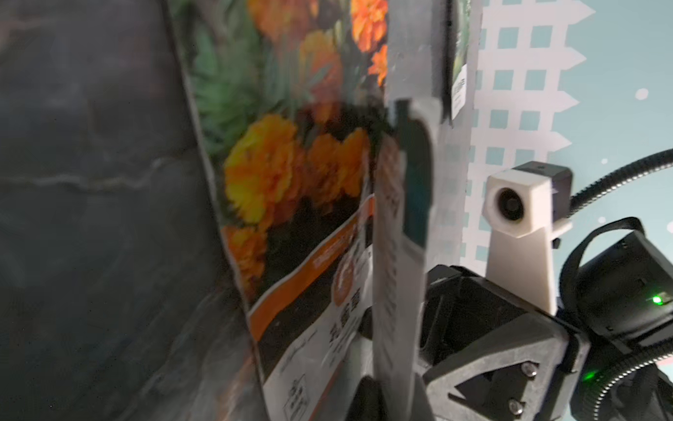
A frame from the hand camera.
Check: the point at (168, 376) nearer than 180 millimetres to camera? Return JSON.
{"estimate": true}
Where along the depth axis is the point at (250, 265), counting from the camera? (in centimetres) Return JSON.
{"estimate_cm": 9.9}
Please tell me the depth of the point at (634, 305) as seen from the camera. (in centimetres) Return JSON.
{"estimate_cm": 16.9}
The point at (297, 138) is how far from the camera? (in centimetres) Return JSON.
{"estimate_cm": 10.7}
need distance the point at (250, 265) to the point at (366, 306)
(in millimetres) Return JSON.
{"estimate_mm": 110}
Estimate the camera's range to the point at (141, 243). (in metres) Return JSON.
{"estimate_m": 0.075}
